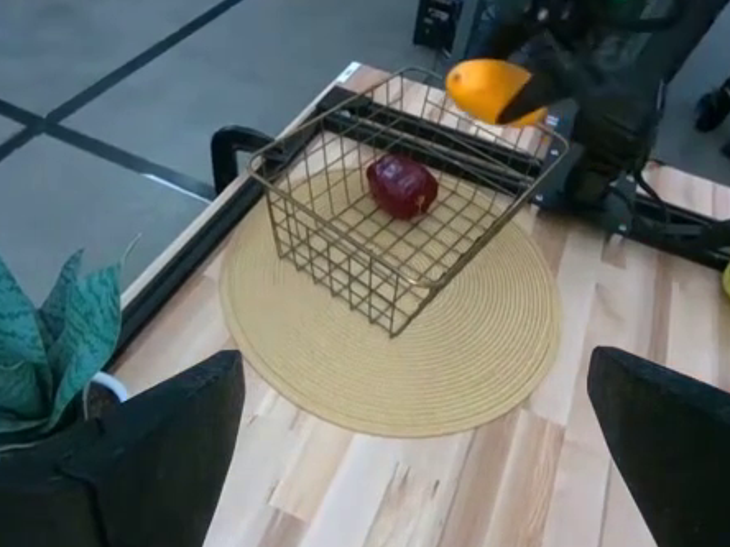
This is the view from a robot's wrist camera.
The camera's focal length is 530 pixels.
What is the range offset of the spot at pixel [184, 45] behind the red apple at [401, 188]? A rough figure will do.
2016 mm

Estimate depth: the spot at pixel [543, 193]. A rough figure will do.
693 mm

Determine the distance from the spot at pixel [184, 45] to the red apple at [401, 188]. A rough figure will do.
2445 mm

Checking: how far is the spot at pixel [334, 276] from the spot at pixel [53, 363]? A rough figure will do.
305 mm

